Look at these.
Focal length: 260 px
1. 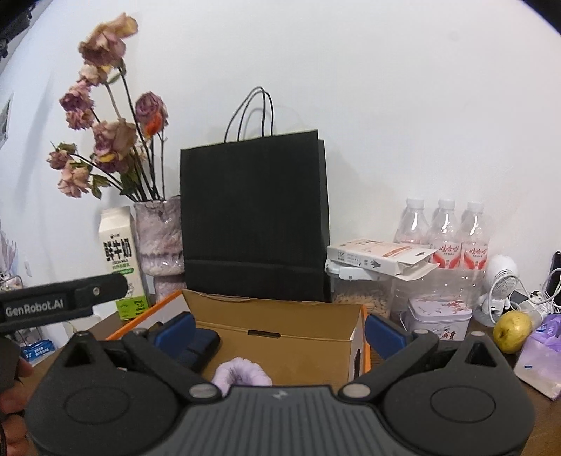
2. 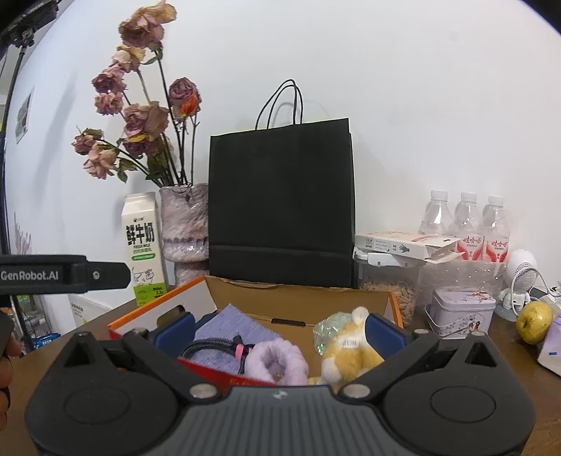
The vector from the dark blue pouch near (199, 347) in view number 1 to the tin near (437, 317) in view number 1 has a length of 360 mm.
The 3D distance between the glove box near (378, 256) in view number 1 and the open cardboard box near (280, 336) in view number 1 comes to 210 mm.
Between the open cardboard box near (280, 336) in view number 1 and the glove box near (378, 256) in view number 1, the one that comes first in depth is the glove box.
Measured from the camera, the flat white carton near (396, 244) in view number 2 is 347 mm away.
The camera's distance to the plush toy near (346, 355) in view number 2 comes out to 179 mm.
